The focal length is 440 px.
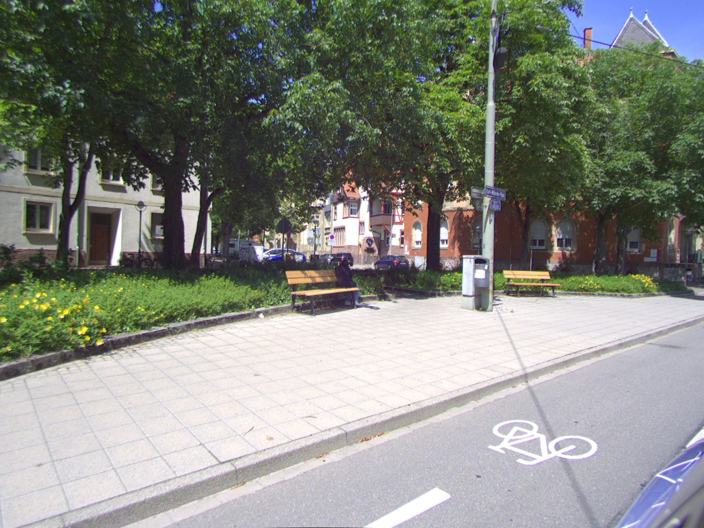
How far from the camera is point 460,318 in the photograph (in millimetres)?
9383

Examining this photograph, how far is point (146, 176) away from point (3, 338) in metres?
8.09

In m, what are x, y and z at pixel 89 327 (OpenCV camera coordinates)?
(-3.21, 0.75, 5.13)

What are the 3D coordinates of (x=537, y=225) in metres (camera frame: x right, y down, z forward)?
(15.10, -3.01, 37.04)

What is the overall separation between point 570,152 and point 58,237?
73.2 ft

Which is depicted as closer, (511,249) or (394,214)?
(511,249)

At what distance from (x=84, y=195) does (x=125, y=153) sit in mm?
15796

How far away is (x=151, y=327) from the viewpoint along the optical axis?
5.98 meters

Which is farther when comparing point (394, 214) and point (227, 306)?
point (394, 214)

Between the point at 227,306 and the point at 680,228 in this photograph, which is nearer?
the point at 227,306

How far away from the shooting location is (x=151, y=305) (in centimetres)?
631

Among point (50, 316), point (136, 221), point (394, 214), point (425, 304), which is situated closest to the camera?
point (50, 316)

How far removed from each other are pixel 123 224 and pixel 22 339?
77.6 feet

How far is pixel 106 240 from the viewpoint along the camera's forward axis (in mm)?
25384

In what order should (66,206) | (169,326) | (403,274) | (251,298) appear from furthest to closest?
(66,206) → (403,274) → (251,298) → (169,326)

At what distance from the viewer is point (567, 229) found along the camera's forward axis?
36787 mm

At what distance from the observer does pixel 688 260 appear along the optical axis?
39.2 metres

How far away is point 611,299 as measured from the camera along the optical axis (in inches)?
610

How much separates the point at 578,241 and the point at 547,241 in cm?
222

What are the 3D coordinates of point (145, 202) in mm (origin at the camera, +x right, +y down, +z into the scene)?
(-12881, -3671, 26301)

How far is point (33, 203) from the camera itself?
2185 centimetres

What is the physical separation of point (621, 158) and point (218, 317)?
1860cm

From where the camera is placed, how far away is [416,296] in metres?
13.0
